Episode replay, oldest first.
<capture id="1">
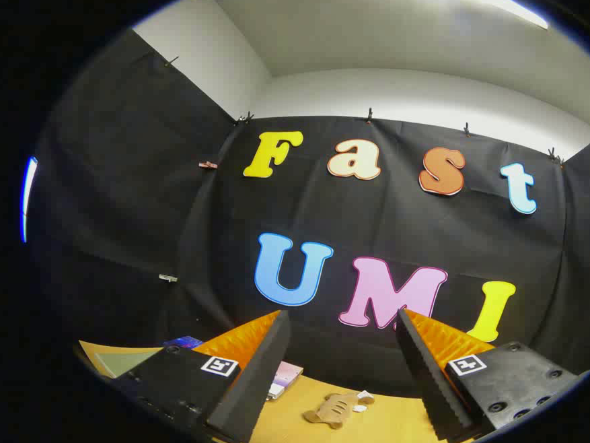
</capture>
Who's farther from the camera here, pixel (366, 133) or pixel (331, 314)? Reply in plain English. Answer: Pixel (366, 133), it's more distant.
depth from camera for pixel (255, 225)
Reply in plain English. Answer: The depth is 39.1 inches.
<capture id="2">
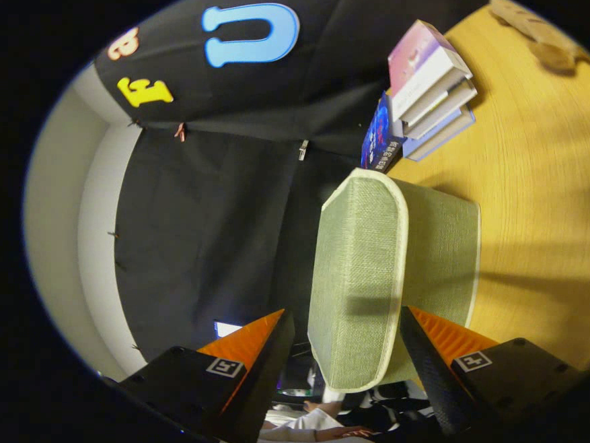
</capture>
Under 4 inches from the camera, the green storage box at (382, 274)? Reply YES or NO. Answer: NO
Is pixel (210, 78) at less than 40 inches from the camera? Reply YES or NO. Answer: YES
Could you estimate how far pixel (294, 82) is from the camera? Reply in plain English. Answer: The depth is 24.8 inches.
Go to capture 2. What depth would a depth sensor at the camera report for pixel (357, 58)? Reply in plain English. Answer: 17.8 inches or so.
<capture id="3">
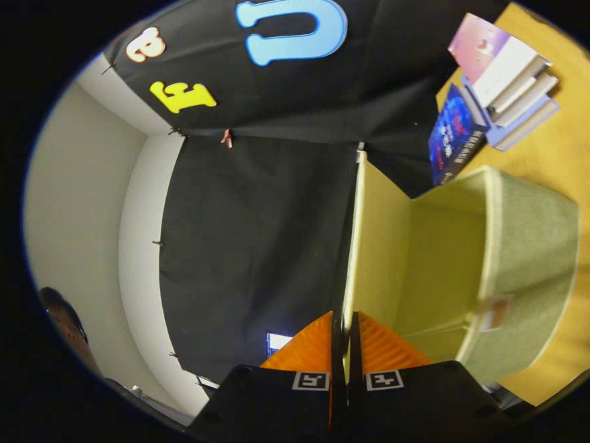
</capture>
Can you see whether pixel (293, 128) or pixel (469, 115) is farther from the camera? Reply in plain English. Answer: Farther: pixel (293, 128)
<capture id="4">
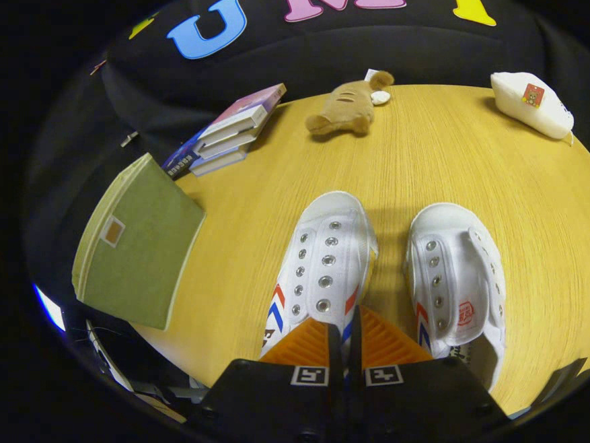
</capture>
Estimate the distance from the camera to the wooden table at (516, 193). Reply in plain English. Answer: Roughly 6.2 inches.
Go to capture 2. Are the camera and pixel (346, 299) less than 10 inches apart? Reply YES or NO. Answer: YES
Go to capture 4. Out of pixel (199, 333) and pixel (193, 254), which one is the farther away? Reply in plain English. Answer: Looks like pixel (193, 254).
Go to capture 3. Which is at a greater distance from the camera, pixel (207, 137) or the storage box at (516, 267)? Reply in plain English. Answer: The farther one is pixel (207, 137).
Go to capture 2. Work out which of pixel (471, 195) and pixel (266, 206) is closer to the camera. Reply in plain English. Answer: Should be pixel (471, 195).
